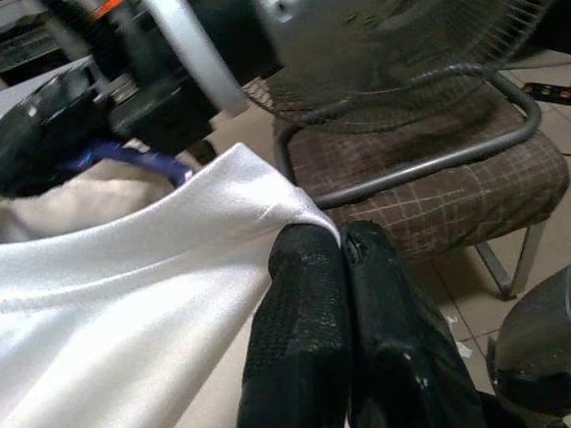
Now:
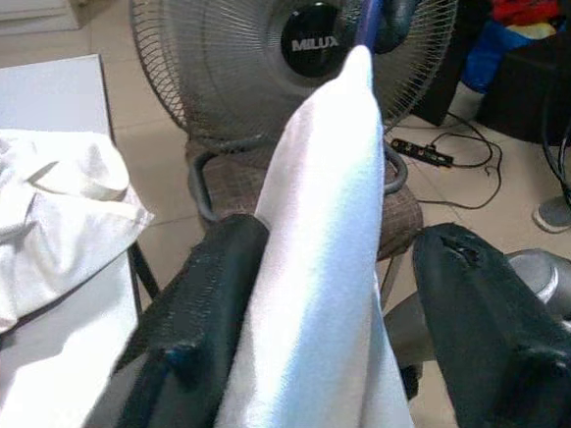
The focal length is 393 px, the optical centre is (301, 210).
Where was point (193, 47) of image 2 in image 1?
hidden
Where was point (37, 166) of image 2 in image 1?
hidden
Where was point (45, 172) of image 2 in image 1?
hidden
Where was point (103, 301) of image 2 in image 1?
hidden
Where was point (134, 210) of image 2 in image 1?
[144, 188]
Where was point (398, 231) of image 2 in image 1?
[534, 191]
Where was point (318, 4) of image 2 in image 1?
out of view
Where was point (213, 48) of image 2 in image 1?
out of view
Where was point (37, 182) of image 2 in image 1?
hidden
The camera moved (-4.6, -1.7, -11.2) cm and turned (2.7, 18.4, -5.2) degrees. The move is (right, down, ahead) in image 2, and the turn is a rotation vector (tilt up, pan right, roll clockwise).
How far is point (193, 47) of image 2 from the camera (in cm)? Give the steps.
Match in image 1: hidden, so can't triangulate
Depth ~ 54.4 cm
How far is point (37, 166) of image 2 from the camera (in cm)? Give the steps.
Match in image 1: hidden, so can't triangulate
Depth ~ 30.9 cm
